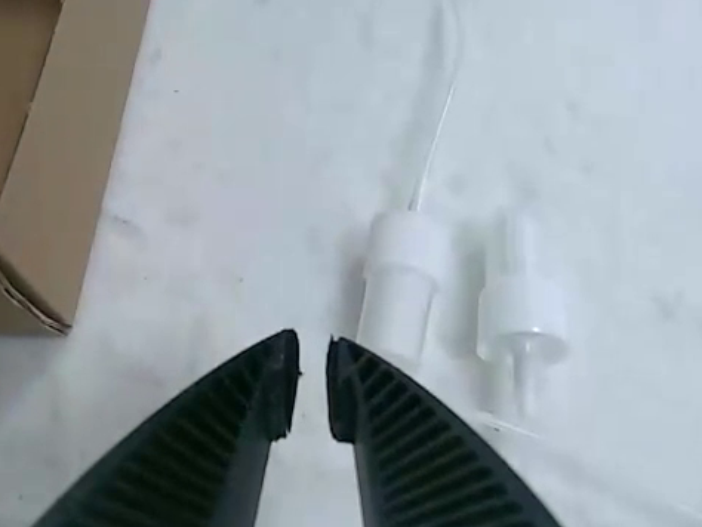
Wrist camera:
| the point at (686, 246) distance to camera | 21 centimeters |
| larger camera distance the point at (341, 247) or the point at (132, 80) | The point at (132, 80) |
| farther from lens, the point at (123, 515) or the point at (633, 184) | The point at (633, 184) |
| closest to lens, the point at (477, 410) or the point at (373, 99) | The point at (477, 410) |
